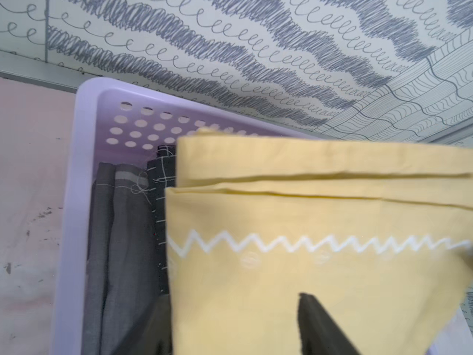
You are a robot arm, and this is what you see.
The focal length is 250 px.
how much further does the gripper need to advance to be level with the grey cloth at pixel x=133, y=282
[millimetres] Digits only.
Answer: 58
how much further does the gripper need to advance to be level with the yellow cloth at pixel x=360, y=224
[millimetres] Digits only.
Answer: 50
Which way, and how far, should the hand shift sideways to be centered on the yellow cloth at pixel x=360, y=224? [millimetres] Digits only. Use signs: + is left.
Answer: -71
For the next grasp on the grey cloth at pixel x=133, y=282, shift left or shift right?
Answer: left
